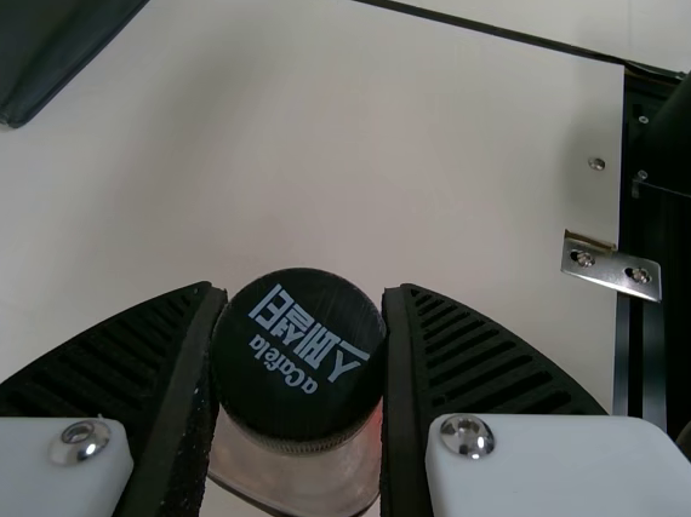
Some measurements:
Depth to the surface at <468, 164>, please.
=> Around 37.8 centimeters.
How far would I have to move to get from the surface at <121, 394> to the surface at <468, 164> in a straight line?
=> Around 34.1 centimeters.
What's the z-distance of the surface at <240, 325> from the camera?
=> Around 10.4 centimeters.
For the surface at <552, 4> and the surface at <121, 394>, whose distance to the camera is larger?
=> The surface at <552, 4>.
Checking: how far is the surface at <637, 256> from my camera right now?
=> Around 35.1 centimeters.
